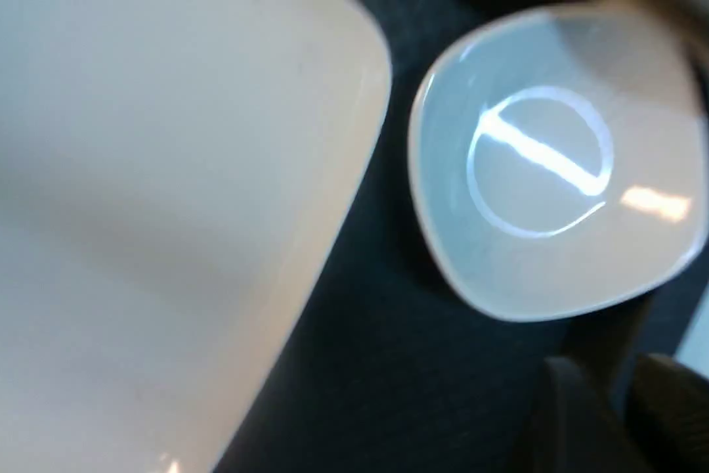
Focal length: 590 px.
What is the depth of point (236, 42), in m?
0.232
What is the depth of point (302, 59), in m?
0.234
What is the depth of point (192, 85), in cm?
23.2
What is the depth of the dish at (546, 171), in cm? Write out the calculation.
Actual span ~ 12.7 cm
Edges: (413, 199), (706, 122)
Span in the image = sqrt((706 - 413)**2 + (199 - 122)**2) = 303 px
Depth = focal length * actual span / span in the image = 590 * 12.7 / 303 = 24.7 cm
